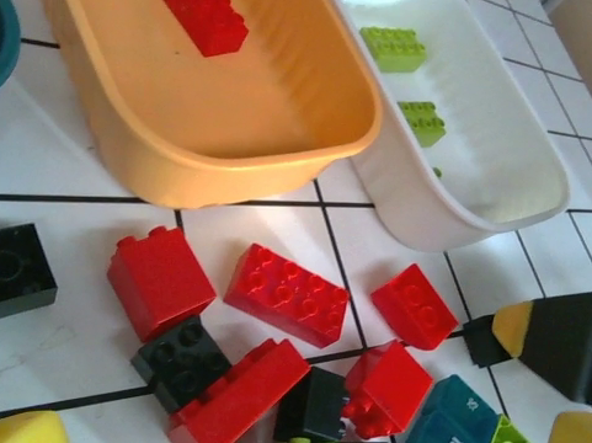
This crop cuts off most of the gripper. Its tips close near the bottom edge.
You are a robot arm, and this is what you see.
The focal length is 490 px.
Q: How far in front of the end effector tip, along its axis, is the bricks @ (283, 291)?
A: About 0.152 m.
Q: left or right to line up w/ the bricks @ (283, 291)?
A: It's left for the bricks @ (283, 291).
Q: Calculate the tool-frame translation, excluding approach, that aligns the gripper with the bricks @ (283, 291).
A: Move the gripper 0.010 m to the left and 0.056 m down.
